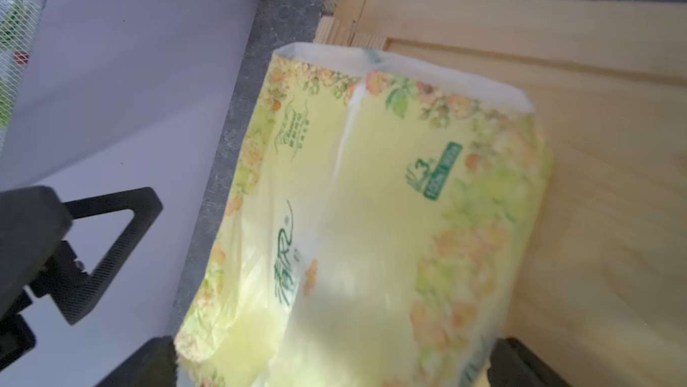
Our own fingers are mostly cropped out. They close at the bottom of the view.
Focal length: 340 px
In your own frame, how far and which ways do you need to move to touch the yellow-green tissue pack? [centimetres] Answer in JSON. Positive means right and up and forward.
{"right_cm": -0.1, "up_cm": 1.2, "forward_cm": 0.2}
